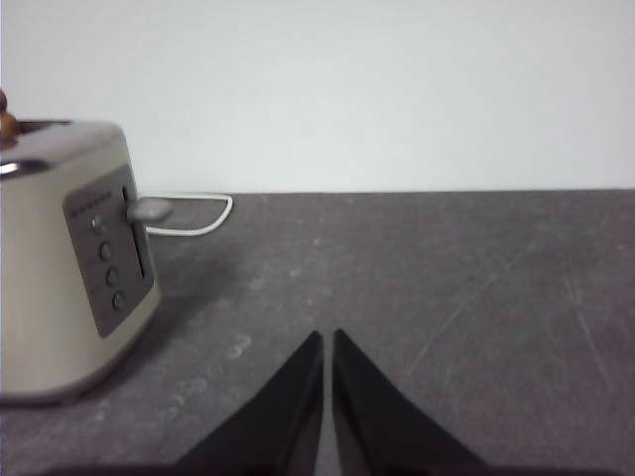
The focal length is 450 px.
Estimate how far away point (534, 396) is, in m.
0.323
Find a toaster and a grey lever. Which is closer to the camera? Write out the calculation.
Toaster: pixel (80, 288), depth ≈ 30.2 cm
Grey lever: pixel (146, 210), depth ≈ 34.2 cm
Comparison: 30.2 < 34.2
Closer to the camera: toaster
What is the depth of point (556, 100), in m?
0.667
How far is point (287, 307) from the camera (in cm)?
43.8
